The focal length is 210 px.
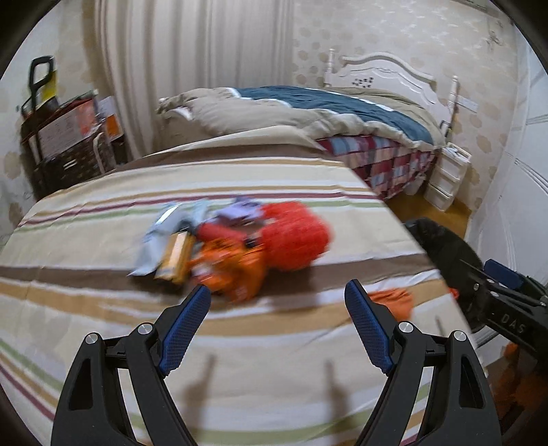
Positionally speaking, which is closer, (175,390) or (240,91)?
(175,390)

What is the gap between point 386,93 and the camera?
149.1 centimetres

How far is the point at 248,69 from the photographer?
1.721m

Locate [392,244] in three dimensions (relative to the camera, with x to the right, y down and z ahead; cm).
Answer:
(13.8, 1.6, 21.9)

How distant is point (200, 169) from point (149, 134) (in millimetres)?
1730

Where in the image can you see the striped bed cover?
[103, 309]

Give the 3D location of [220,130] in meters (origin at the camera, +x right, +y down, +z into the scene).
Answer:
(-0.150, -0.275, 0.521)

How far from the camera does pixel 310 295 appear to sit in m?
0.172

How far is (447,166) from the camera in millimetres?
1265

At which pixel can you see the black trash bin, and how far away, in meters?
[442,247], 0.370 meters

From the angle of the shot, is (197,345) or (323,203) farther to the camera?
(323,203)

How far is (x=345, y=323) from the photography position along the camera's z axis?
15.2 cm

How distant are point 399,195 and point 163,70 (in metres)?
2.306

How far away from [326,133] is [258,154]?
0.261 metres

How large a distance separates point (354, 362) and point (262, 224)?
0.170m

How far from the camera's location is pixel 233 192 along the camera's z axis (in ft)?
0.930

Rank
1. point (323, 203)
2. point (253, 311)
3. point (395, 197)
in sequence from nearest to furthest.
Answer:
1. point (253, 311)
2. point (323, 203)
3. point (395, 197)

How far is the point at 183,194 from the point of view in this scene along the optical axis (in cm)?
27.9

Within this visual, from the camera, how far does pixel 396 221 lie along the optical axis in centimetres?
25.3
